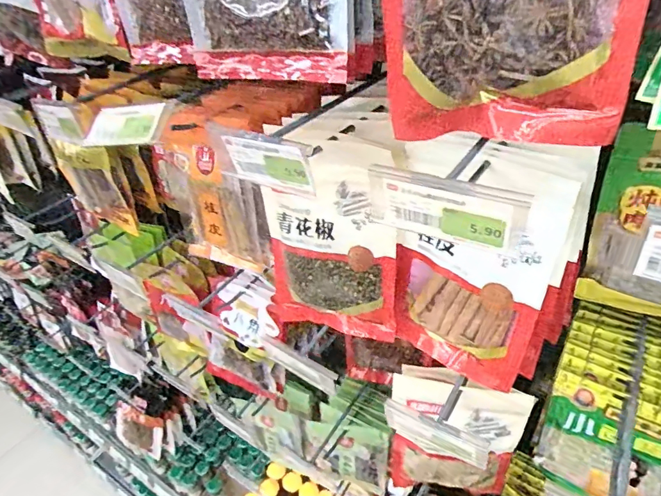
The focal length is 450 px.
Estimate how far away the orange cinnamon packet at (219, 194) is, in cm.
51.8
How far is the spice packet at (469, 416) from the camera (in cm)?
54.3
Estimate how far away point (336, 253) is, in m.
0.45
